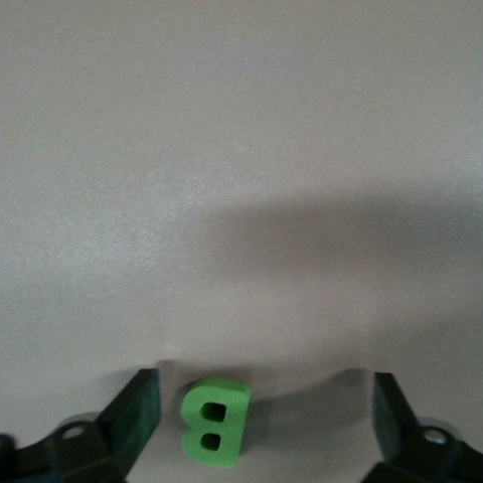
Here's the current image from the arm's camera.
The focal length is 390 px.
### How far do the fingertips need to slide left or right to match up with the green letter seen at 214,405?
Left by 0.8 inches.

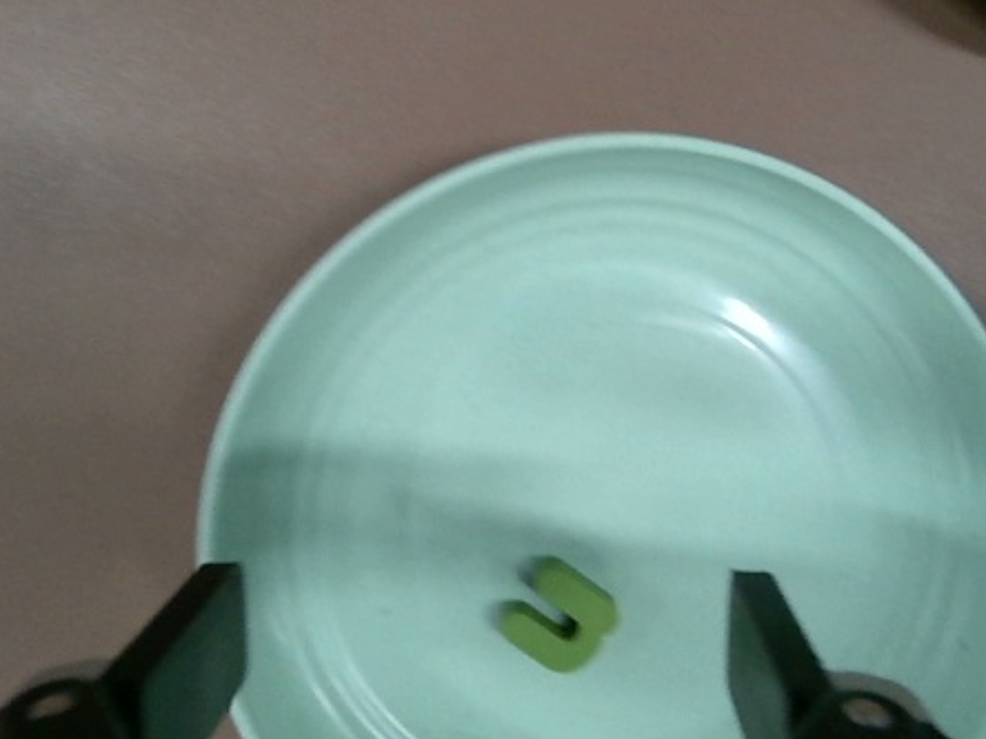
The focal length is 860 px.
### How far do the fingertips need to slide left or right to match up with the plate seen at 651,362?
Right by 1.5 inches.

